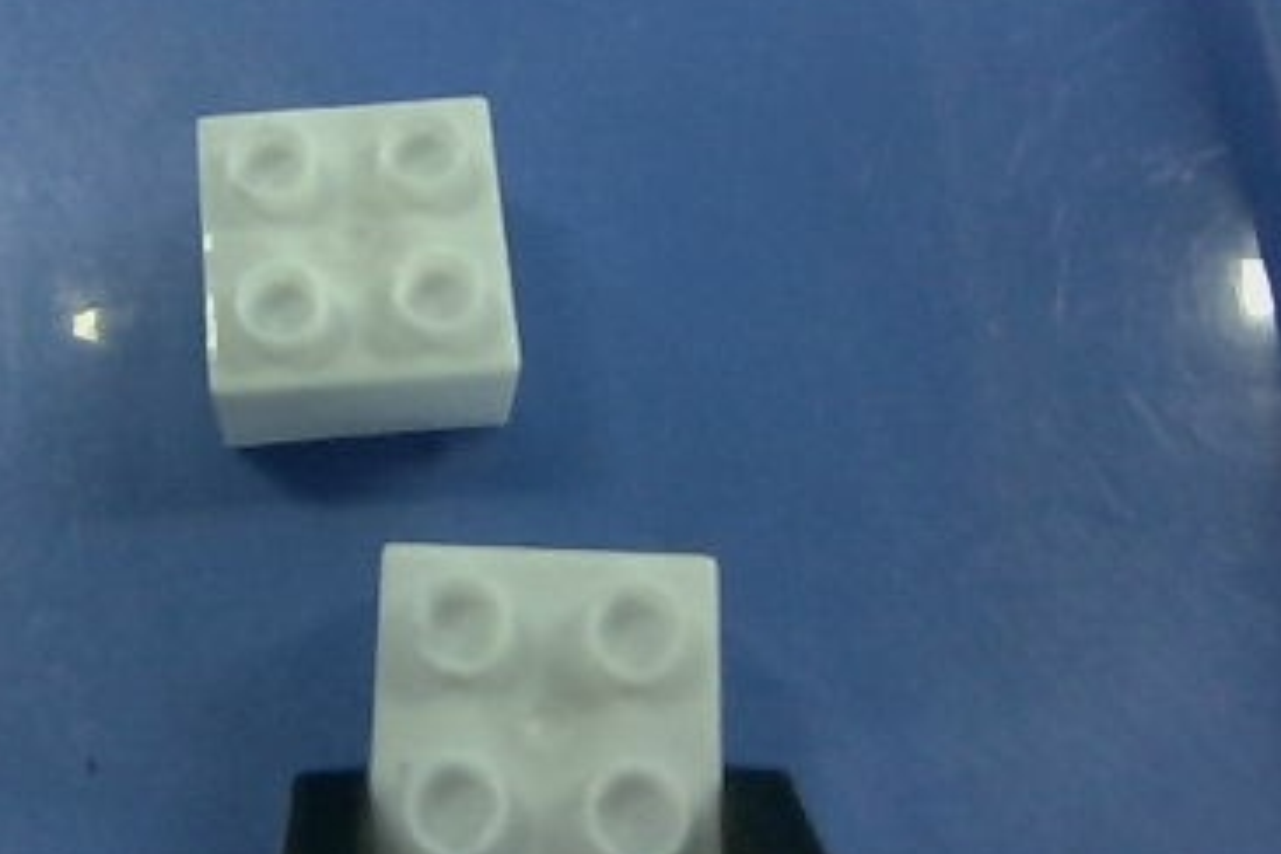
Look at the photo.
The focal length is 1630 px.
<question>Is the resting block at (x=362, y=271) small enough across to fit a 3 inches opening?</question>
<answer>yes</answer>
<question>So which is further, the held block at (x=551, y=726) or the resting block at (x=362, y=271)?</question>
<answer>resting block</answer>
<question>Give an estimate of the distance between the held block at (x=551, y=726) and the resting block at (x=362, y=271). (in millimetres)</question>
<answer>50</answer>
